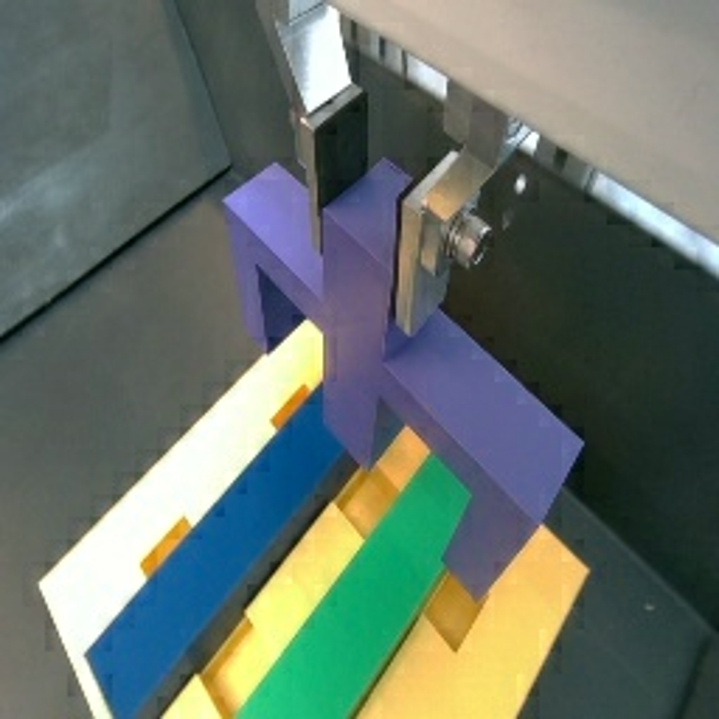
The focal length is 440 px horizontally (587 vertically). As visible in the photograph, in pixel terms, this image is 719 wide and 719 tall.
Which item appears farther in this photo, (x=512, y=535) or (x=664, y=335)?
(x=664, y=335)

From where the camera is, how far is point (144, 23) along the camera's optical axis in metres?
0.460

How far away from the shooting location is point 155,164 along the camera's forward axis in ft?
1.529

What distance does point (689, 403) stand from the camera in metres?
0.246

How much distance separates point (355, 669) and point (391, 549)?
0.048m

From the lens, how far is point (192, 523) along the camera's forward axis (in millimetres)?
271

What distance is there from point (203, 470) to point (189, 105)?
339mm

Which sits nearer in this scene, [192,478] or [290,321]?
[290,321]

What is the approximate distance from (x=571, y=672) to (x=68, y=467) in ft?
1.258

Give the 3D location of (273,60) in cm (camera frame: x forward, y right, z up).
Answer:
(38.3, -6.8, 19.7)

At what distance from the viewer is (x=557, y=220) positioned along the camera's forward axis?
0.262m

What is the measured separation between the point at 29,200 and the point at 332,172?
412 millimetres

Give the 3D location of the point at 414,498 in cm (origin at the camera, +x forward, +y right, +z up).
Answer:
(24.6, 3.5, -5.9)

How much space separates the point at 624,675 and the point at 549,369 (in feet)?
0.498

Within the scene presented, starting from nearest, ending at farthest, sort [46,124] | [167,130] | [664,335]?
[664,335]
[46,124]
[167,130]

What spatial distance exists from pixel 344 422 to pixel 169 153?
0.381 meters

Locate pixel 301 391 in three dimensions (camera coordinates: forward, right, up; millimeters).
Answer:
(318, -36, -18)

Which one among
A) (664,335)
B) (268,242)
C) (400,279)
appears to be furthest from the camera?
(664,335)

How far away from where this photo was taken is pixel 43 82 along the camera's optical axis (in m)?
0.421

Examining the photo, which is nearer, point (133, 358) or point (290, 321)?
point (290, 321)

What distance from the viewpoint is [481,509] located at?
0.151 m

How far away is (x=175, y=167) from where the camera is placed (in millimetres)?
475

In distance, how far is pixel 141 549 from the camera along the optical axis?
0.265 m
